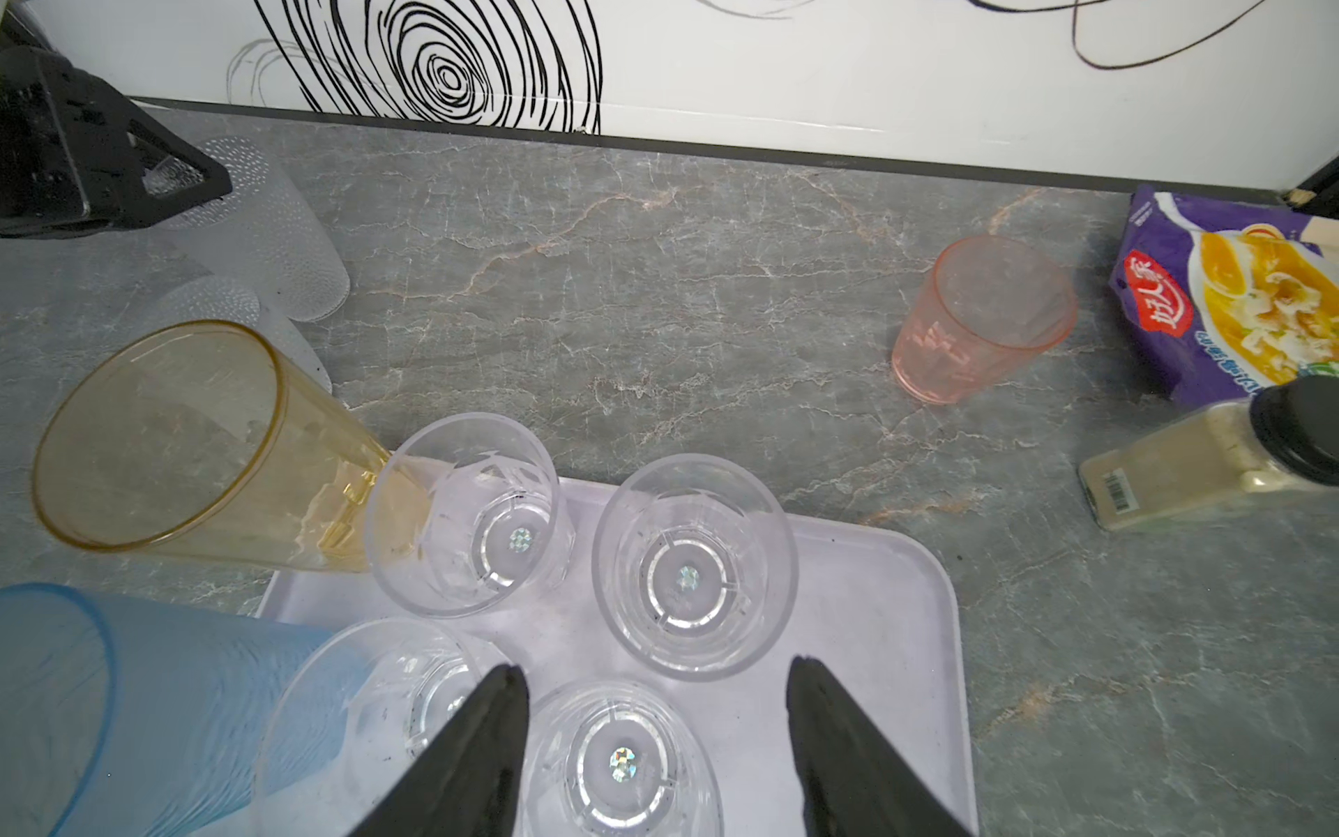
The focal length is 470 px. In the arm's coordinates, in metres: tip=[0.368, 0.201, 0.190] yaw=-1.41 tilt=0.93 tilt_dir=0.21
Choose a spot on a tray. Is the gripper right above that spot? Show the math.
Tray: pixel (876, 605)
Going straight down, the gripper lands at: (664, 674)
Error right in the picture ≈ 0.116 m
Error up in the picture ≈ 0.030 m
Picture right, in the arm's axes = (cos(yaw), sin(yaw)) = (cos(-1.41), sin(-1.41)) = (0.160, -0.987)
Picture up, in the arm's axes = (-sin(yaw), cos(yaw)) = (0.987, 0.160)
Move = error right × picture right + error up × picture up = 0.116 × (0.160, -0.987) + 0.030 × (0.987, 0.160) = (0.048, -0.110) m
New position = tip + move = (0.368, 0.201) + (0.048, -0.110) = (0.416, 0.091) m
Distance to move = √(0.048² + (-0.110)²) = 0.120 m
Lined up (within 0.02 m)? 0.120 ≥ 0.02, so no
